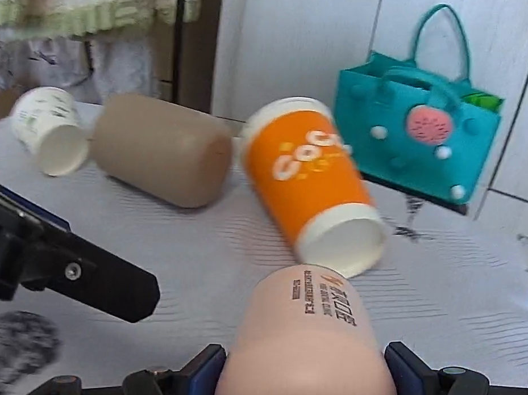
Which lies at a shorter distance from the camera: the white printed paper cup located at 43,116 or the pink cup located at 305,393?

the pink cup

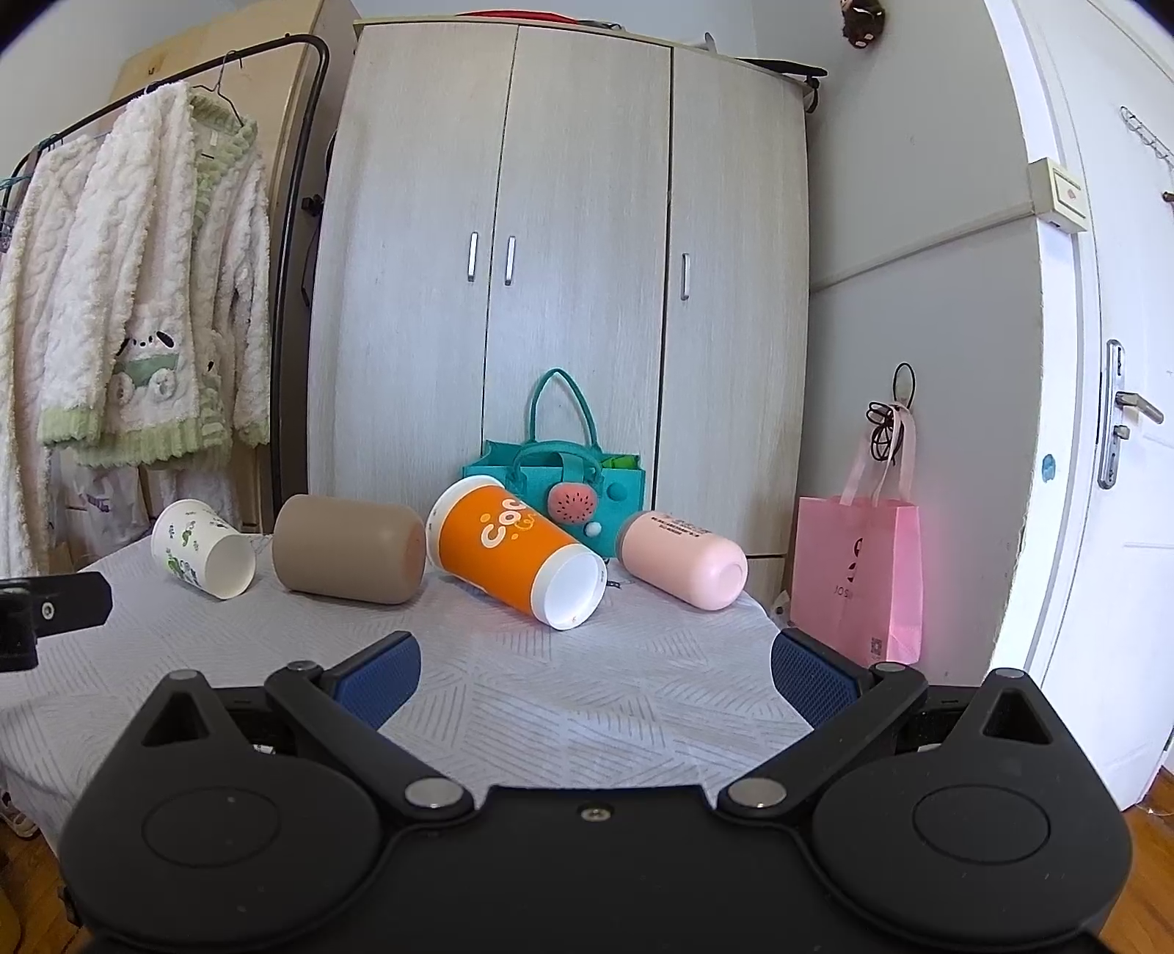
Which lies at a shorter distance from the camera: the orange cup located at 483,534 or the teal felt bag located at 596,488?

the orange cup

